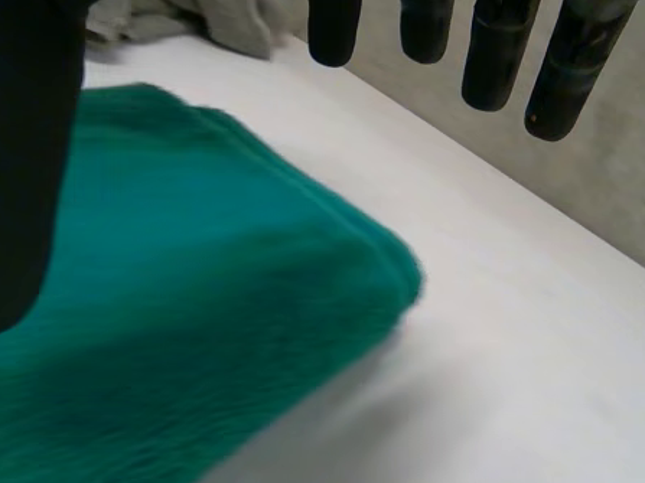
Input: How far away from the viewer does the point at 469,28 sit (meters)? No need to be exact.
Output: 0.70 m
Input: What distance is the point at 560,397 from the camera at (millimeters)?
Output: 302 mm
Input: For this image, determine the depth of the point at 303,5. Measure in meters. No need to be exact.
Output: 0.86 m
